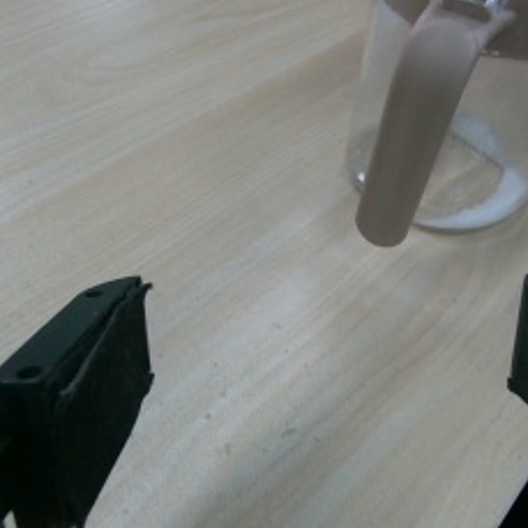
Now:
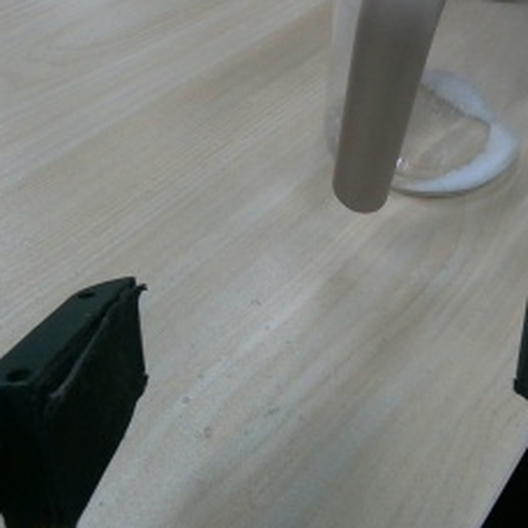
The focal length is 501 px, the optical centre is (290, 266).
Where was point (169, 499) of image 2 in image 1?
[190, 510]
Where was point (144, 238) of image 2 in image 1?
[171, 258]
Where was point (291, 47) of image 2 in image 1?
[316, 79]
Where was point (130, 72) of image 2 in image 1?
[161, 95]
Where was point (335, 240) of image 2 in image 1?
[353, 270]
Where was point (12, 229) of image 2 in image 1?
[46, 242]
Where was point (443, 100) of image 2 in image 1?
[463, 142]
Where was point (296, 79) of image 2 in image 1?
[319, 111]
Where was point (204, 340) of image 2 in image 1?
[226, 359]
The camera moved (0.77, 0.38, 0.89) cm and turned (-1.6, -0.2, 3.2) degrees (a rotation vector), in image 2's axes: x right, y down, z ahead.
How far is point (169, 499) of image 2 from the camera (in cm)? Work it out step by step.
In image 1: (190, 510)
Lens distortion: small
Without the rotation = (190, 510) rotated by (1.6, 0.2, -3.2) degrees = (206, 498)
Disparity in x = 206 - 169 = 37 px
Pixels from centre = 206 - 290 = -84 px
Depth = (focal length * move right - pixels from centre * move ahead) / disparity = (501 * 0.77 - (-84) * 0.89) / 37 = (385.77 - (-74.76)) / 37 = 460.53 / 37 = 12.4 cm
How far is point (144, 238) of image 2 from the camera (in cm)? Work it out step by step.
In image 1: (171, 258)
Lens distortion: small
Without the rotation = (171, 258) rotated by (1.6, 0.2, -3.2) degrees = (172, 251)
Disparity in x = 172 - 144 = 28 px
Pixels from centre = 172 - 290 = -118 px
Depth = (focal length * move right - pixels from centre * move ahead) / disparity = (501 * 0.77 - (-118) * 0.89) / 28 = (385.77 - (-105.02)) / 28 = 490.79 / 28 = 17.5 cm
